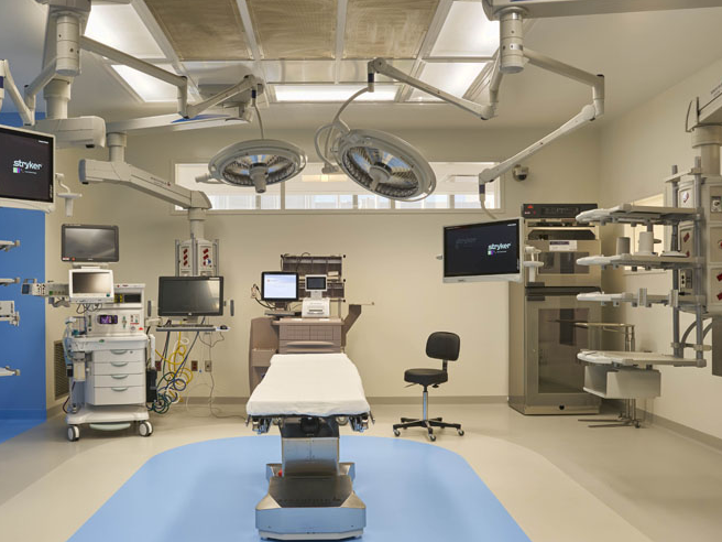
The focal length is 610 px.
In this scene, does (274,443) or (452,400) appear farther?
(452,400)

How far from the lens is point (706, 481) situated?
4.51 m

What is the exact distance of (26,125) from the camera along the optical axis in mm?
4242

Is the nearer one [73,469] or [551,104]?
[73,469]

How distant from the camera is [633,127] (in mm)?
6875

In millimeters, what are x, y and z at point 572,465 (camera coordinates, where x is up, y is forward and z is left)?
(-1536, 4880, -1660)

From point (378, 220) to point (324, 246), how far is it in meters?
0.73

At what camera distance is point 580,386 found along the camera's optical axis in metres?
7.00

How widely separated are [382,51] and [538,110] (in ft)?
8.17

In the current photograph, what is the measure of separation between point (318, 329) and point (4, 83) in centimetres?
371

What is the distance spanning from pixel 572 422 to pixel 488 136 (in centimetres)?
349

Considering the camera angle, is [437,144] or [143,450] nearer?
[143,450]

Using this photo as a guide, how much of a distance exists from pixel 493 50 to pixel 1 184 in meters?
3.88

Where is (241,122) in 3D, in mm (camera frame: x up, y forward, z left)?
(1544, 6425, 1260)

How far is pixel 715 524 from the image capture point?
3.67 m

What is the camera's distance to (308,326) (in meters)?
6.47

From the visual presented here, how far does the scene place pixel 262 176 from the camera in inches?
194

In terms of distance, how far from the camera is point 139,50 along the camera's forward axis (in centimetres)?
493

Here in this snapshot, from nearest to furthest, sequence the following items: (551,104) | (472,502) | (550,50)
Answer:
(472,502), (550,50), (551,104)

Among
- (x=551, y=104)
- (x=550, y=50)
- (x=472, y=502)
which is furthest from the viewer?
(x=551, y=104)

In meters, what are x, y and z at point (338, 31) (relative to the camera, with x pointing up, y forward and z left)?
(1.79, 4.68, 0.18)

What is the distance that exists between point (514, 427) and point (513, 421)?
0.32 m

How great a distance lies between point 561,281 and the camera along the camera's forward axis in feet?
22.8
